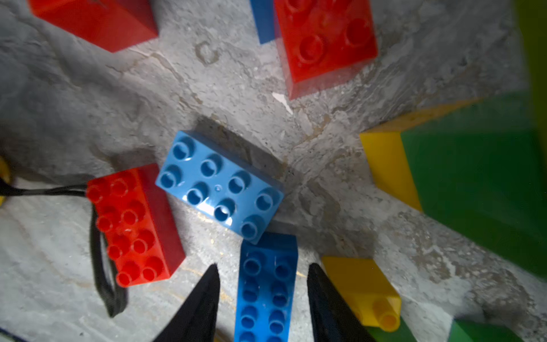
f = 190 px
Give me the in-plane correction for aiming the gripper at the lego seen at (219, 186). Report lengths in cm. Left: 2.5 centimetres, up: 3.4 centimetres.
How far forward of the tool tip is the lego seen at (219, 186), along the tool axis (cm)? 2.3 centimetres.
